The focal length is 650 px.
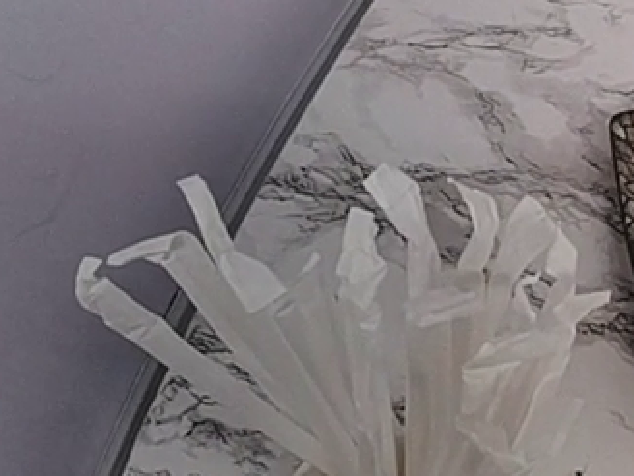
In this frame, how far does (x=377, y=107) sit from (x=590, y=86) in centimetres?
15.3

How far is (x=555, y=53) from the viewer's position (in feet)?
1.48

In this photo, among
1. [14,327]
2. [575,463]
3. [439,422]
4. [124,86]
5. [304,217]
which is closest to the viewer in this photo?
[439,422]

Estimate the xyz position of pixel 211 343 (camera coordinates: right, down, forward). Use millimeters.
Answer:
(-66, 63, 398)

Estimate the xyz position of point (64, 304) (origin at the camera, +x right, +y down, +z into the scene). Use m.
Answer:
(-0.152, 0.036, 0.372)

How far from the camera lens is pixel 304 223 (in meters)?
0.42

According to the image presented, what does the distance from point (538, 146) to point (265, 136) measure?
0.19 metres

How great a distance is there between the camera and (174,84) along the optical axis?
41.1 cm

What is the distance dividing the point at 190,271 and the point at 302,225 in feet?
0.87

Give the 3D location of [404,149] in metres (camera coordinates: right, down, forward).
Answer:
(0.058, -0.059, 0.435)

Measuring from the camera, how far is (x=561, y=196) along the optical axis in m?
0.39

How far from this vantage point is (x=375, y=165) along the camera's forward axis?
0.43 metres

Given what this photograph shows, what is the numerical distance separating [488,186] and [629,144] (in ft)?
0.31

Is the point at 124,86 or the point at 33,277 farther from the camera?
the point at 124,86

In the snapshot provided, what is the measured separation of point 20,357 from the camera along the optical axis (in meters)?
0.35

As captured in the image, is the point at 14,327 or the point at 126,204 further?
the point at 126,204

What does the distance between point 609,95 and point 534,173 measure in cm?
9.0

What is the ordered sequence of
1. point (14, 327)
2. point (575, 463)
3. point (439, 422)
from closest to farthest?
point (439, 422), point (575, 463), point (14, 327)

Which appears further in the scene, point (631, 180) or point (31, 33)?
point (631, 180)

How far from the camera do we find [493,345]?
0.13 meters

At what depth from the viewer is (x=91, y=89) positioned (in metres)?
0.35

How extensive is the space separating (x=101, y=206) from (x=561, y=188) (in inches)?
11.19

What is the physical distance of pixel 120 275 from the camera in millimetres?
407
